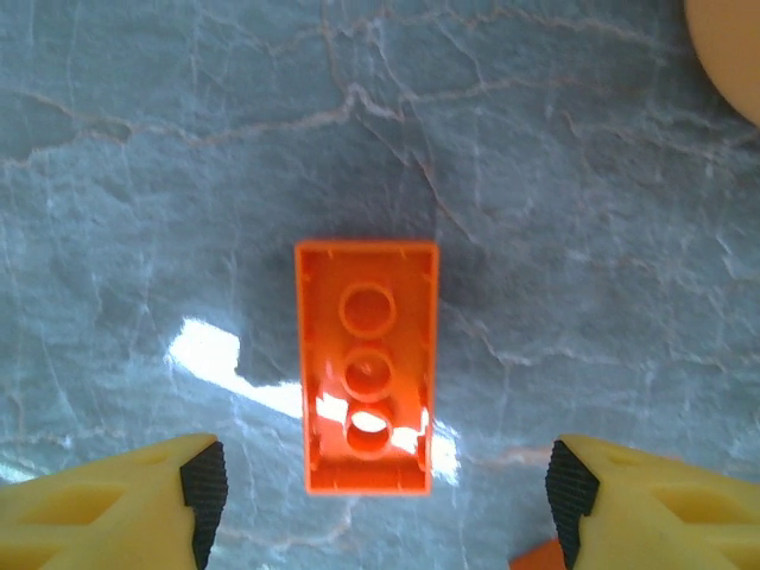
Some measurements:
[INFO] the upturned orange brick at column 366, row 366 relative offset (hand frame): left: 5 mm; up: 5 mm; forward: 23 mm
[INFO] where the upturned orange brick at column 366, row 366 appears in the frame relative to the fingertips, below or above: above
